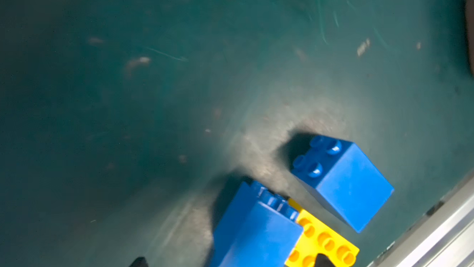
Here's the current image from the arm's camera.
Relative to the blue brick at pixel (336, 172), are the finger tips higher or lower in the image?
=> lower
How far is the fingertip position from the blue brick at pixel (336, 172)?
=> 71 mm
